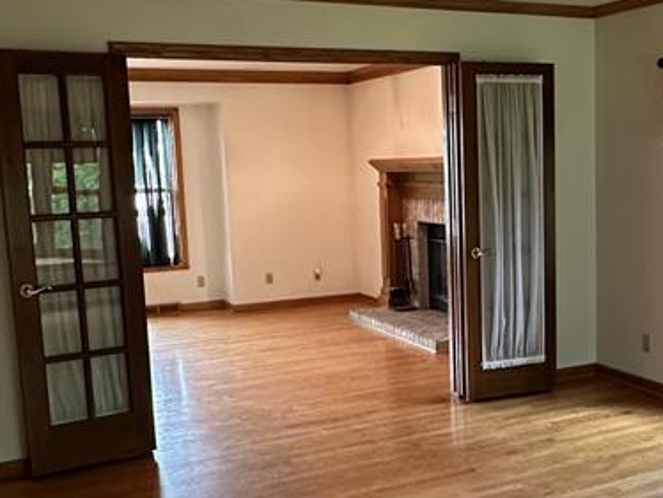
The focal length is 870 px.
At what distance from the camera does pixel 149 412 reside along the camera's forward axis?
4.85 metres

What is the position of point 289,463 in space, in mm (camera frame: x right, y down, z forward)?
(-205, 1103, 4546)

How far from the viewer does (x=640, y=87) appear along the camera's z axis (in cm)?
524

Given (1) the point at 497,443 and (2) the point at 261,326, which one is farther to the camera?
(2) the point at 261,326

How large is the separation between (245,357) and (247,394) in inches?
46.4

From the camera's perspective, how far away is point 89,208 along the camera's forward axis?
15.3 ft

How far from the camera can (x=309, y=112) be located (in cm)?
940

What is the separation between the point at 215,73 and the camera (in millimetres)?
8785

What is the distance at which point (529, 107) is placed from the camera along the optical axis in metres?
5.41

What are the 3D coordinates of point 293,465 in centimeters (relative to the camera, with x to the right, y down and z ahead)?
(-19, 111, 451)

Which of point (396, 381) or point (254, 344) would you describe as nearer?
point (396, 381)

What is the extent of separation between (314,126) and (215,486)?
568cm

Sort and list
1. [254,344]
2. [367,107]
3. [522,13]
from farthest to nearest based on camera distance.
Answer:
1. [367,107]
2. [254,344]
3. [522,13]

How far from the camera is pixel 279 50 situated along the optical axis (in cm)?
500

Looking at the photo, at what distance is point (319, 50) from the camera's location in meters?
5.10

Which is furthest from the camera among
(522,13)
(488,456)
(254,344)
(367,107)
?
(367,107)

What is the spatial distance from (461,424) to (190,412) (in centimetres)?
176

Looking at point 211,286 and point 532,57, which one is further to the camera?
point 211,286

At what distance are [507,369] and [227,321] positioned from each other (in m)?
3.94

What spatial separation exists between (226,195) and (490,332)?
4382 millimetres

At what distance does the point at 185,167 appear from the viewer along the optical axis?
31.0 ft

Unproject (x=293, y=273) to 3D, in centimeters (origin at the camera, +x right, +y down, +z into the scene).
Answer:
(-38, 27, 946)

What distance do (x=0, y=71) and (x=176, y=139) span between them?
4980 mm
